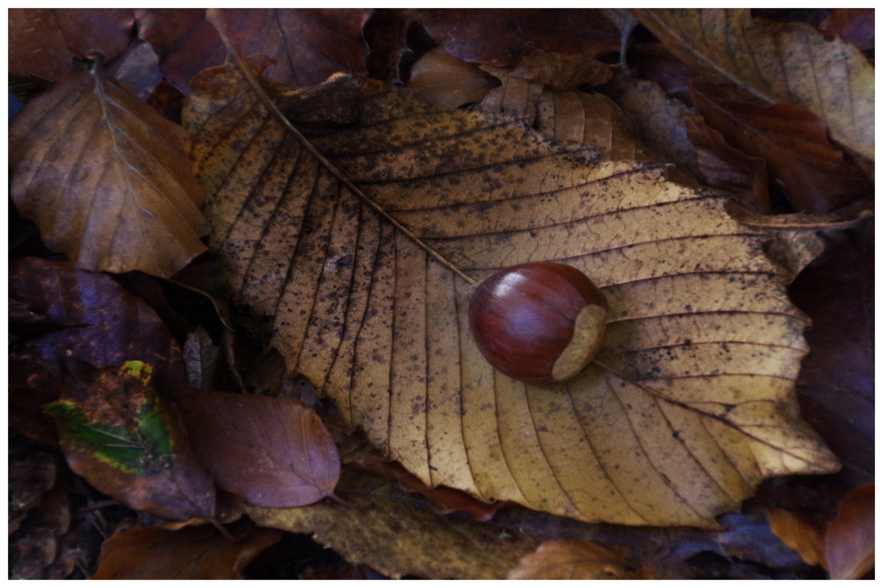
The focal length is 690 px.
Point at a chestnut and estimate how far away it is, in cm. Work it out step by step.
Position in the image: (538, 320)
Opposite edges: (469, 317), (605, 325)
Size in the image = sqrt((605 - 469)**2 + (325 - 317)**2) = 136 px
Real size ~ 2.8 cm
Distance from the camera = focal length * real size / size in the image = 690 * 2.8 / 136 = 14.2 cm
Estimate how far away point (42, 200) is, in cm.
15.1
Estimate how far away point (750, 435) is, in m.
0.140
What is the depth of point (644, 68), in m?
0.172
